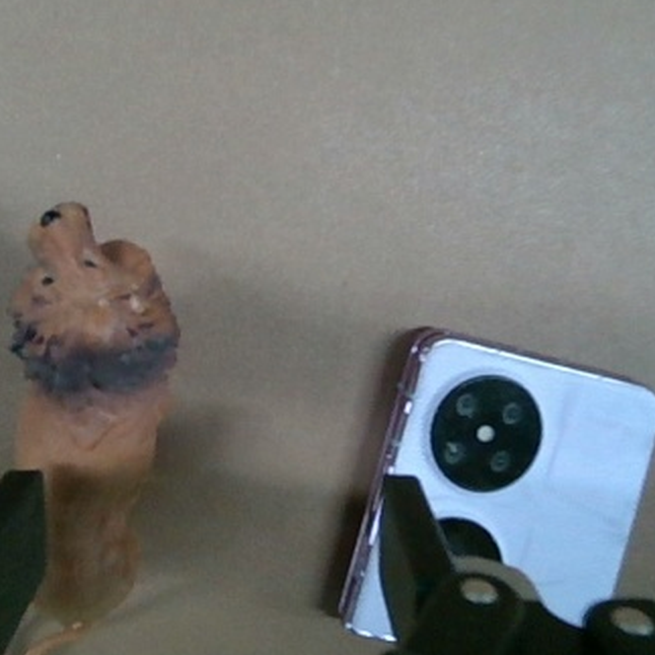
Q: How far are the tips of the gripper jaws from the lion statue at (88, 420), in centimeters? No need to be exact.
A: 4 centimeters.
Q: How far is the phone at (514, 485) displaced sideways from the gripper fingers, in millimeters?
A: 77 millimeters right.
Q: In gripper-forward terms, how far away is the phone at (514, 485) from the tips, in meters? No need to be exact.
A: 0.04 meters.
